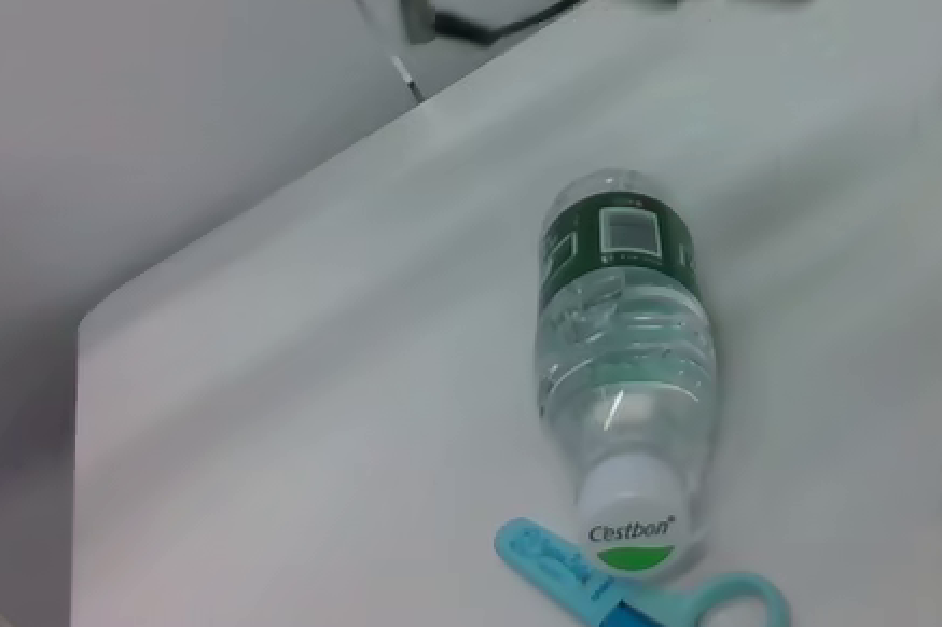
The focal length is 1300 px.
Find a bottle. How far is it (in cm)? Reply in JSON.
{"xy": [626, 343], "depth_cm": 40.4}
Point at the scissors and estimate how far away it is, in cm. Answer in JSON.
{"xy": [649, 623], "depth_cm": 36.6}
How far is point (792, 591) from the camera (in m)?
0.363
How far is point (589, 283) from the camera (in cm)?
42.9
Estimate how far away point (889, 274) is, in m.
0.466
